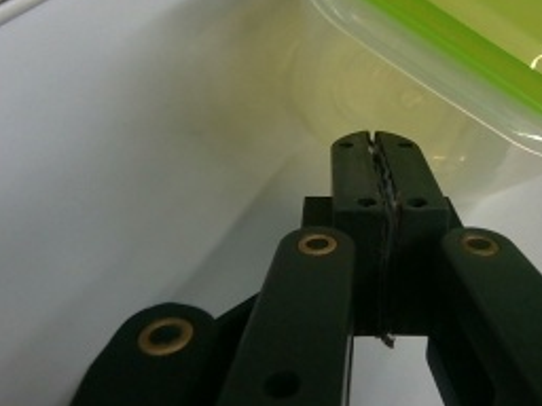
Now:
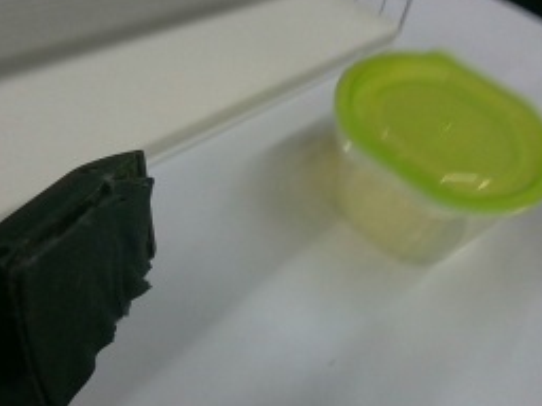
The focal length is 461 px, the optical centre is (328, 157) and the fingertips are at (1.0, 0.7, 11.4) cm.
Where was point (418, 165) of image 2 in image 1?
[478, 30]
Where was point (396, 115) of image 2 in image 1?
out of view
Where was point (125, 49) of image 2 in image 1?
out of view
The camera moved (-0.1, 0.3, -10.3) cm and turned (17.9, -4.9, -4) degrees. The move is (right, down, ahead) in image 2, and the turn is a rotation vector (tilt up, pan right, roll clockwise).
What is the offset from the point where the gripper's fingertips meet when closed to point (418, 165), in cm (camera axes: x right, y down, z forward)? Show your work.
Match in image 1: (478, 30)
Lens distortion: small
With the camera's turn undone = (478, 30) rotated by (-17.9, 4.9, 4) degrees = (521, 187)
Parallax in x = 521 − 418 = 103 px
Pixels from centre = 521 − 328 = 193 px
Depth = (focal length × move right − pixels from centre × move ahead) / parallax = (461 × (-0.1) − 193 × (-10.3)) / 103 = (-46.1 − (-1987.9)) / 103 = 1941.8 / 103 = 18.9 cm
Right of the camera = (x − centre x) × depth / focal length = (418 − 328) × 18.9 / 461 = 3.7 cm
Down from the camera = (y − centre y) × depth / focal length = (165 − 157) × 18.9 / 461 = 0.3 cm
From the fingertips = (right, down, depth) − fingertips = (3.7, 0.3, 18.9) − (1.0, 0.7, 11.4) = (2.7, -0.4, 7.5) cm
If I closed now, would that point be between the fingertips? no
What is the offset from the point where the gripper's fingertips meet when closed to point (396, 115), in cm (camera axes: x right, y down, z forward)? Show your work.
Match in image 1: out of view, so can't triangulate
Depth ≈ 20.9 cm
Right of the camera = (x − centre x) × depth / focal length = (396 − 328) × 20.9 / 461 = 3.1 cm
Down from the camera = (y − centre y) × depth / focal length = (115 − 157) × 20.9 / 461 = -1.9 cm
From the fingertips = (right, down, depth) − fingertips = (3.1, -1.9, 20.9) − (1.0, 0.7, 11.4) = (2.1, -2.6, 9.5) cm
If I closed now, would that point be between the fingertips? no
